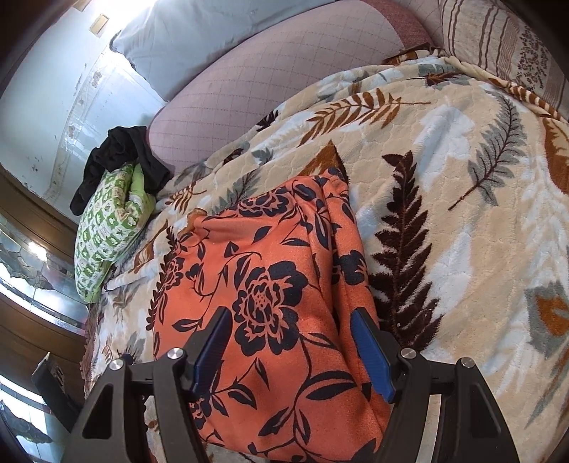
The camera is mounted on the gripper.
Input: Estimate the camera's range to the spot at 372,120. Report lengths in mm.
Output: roughly 228 mm
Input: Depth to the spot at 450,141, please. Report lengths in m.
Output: roughly 0.166 m
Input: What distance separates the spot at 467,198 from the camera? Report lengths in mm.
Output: roughly 139 mm
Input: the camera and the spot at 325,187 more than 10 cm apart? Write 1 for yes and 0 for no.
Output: 1
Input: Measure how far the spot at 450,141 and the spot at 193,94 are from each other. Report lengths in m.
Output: roughly 0.499 m
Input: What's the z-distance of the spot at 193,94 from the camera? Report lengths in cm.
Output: roughly 36.5 cm
